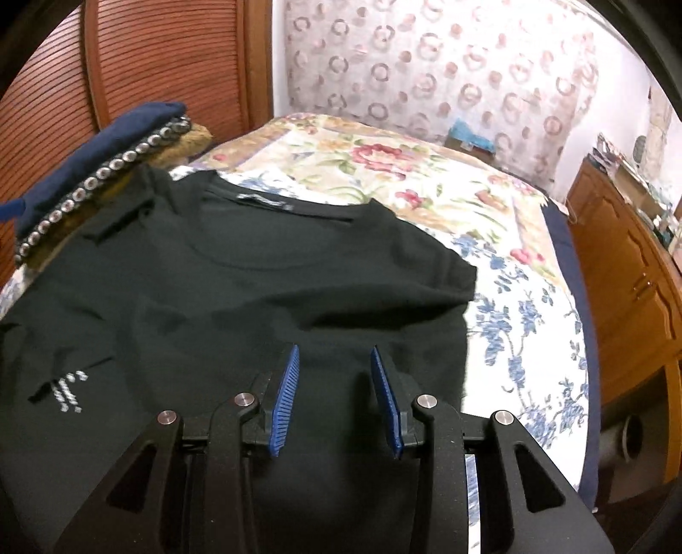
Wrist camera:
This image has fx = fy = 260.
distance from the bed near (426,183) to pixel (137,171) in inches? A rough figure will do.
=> About 33 inches
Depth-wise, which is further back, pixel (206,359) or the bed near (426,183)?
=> The bed near (426,183)
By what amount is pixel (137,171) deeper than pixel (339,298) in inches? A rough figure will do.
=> About 3 inches
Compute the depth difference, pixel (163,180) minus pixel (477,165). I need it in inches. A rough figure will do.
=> About -29 inches
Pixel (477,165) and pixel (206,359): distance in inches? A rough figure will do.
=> About 49 inches
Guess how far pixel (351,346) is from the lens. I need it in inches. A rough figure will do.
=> About 6 inches
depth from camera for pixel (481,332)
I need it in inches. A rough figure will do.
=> About 6 inches
